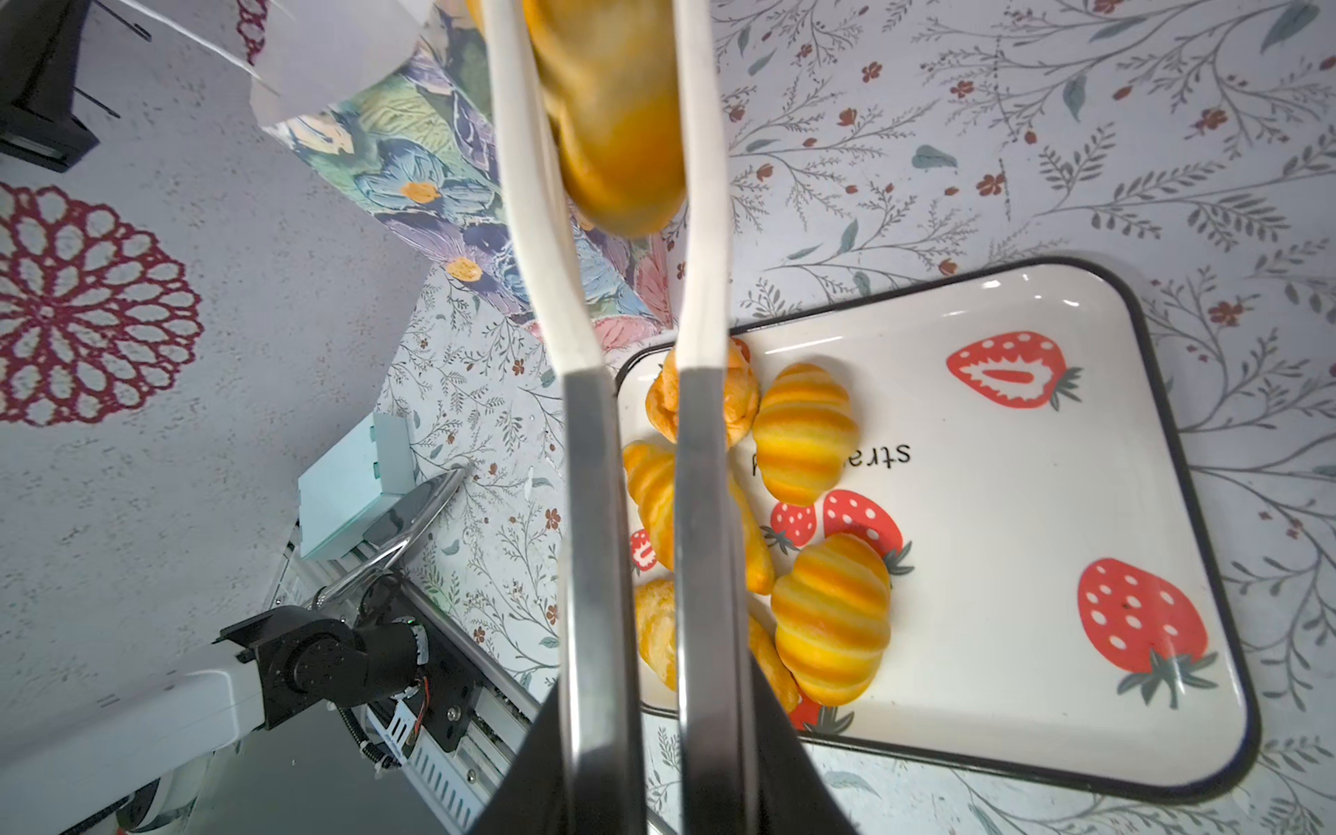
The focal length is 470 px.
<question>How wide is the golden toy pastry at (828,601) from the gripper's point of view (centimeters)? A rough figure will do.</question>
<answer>Around 6 centimeters across.</answer>
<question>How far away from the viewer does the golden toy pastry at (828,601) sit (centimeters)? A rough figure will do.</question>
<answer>Close to 27 centimeters.</answer>
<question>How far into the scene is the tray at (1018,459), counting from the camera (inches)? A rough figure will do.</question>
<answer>Looks like 11 inches.</answer>
